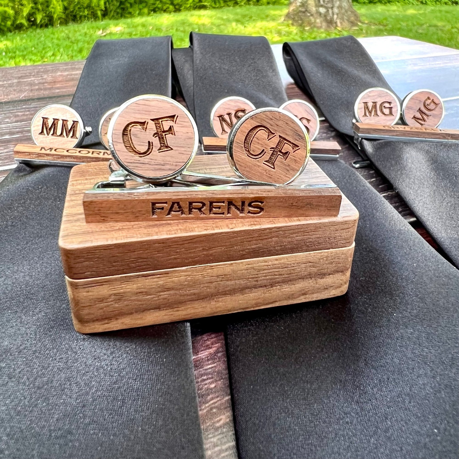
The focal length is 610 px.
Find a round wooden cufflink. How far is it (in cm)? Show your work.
Position in the image: (152, 137)
Edges: (112, 115), (191, 159)
Size in the image = sqrt((191 - 112)^2 + (159 - 115)^2) = 90 px
Real size ≈ 2.1 cm
Distance from the camera = focal length * real size / size in the image = 610 * 2.1 / 90 = 14.2 cm
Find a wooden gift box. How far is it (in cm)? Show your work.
Position in the image: (197, 260)
Edges: (63, 265), (353, 251)
Size in the image = sqrt((353 - 63)^2 + (265 - 251)^2) = 290 px
Real size ≈ 6.9 cm
Distance from the camera = focal length * real size / size in the image = 610 * 6.9 / 290 = 14.5 cm
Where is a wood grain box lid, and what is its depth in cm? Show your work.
Position in the image: (189, 235)
Edges: (58, 240), (354, 226)
Size in the image = sqrt((354 - 58)^2 + (240 - 226)^2) = 296 px
Real size ≈ 7.0 cm
Distance from the camera = focal length * real size / size in the image = 610 * 7.0 / 296 = 14.4 cm
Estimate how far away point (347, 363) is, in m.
0.140
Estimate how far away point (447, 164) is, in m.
0.211
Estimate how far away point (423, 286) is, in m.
0.159
